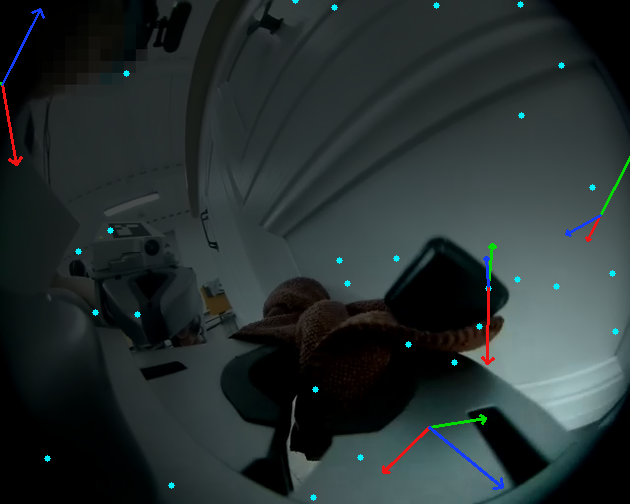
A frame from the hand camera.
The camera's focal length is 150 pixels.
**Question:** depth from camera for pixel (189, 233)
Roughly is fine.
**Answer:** 2958 mm

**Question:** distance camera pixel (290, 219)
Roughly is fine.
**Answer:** 92 mm

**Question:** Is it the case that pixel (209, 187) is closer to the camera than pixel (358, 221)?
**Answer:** nope

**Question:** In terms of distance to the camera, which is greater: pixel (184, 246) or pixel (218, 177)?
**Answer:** pixel (184, 246)

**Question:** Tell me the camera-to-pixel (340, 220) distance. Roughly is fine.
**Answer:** 70 mm

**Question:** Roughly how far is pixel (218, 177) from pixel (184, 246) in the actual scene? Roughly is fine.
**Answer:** 3982 mm

